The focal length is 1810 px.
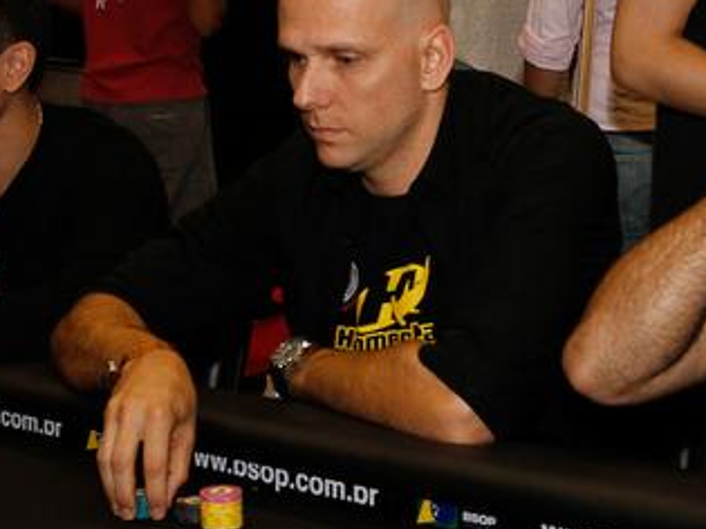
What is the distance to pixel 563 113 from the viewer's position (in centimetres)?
257

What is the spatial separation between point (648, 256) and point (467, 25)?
7.53 ft

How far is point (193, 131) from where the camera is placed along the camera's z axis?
507cm

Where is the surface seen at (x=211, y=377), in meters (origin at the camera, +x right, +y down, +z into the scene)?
(-0.24, 0.19, 3.10)

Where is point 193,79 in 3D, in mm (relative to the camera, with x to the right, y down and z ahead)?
(-445, -519, 5073)

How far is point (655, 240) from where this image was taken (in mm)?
2202

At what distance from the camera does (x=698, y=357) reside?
2.26 meters

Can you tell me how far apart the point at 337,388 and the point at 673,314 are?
1.43ft

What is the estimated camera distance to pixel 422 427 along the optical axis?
2.16 meters

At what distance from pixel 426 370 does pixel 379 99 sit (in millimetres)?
491

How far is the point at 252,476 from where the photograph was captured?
87.3 inches

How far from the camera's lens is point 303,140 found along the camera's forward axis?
2769 millimetres

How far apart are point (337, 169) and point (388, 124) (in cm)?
11

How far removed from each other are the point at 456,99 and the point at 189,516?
0.82 metres

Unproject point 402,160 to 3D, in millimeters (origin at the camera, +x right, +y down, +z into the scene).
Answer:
(71, -151, 2603)

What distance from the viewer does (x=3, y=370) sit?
262 cm

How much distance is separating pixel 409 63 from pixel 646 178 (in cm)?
112

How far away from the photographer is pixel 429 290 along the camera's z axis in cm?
257
